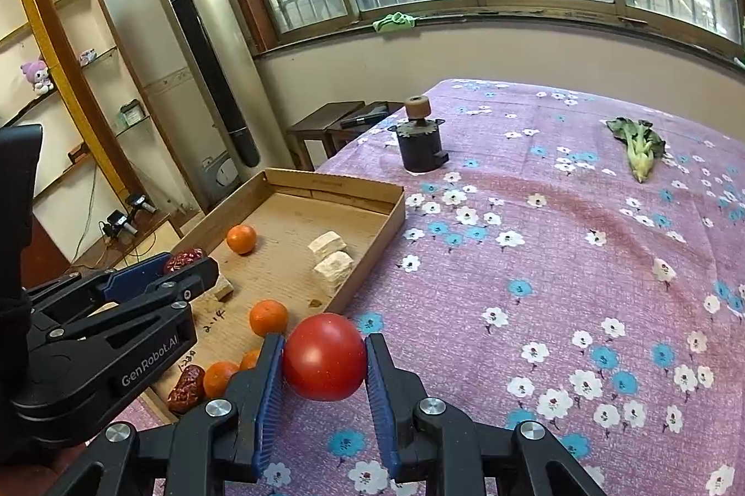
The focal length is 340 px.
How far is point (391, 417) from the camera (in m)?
0.08
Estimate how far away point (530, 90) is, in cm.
53.0
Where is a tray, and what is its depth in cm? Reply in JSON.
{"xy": [357, 190], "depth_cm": 37.2}
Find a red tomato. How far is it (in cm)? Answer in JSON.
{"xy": [323, 357], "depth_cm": 10.5}
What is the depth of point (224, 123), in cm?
181.4
